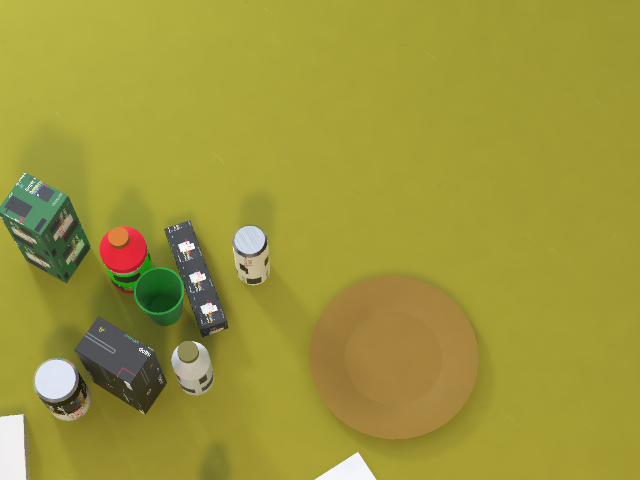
Looking at the picture, what's the actual width of the can at column 251, row 254?
a: 0.02 m
b: 0.05 m
c: 0.07 m
d: 0.03 m
=> b
distance camera the can at column 251, row 254
a: 1.15 m
b: 1.93 m
=> b
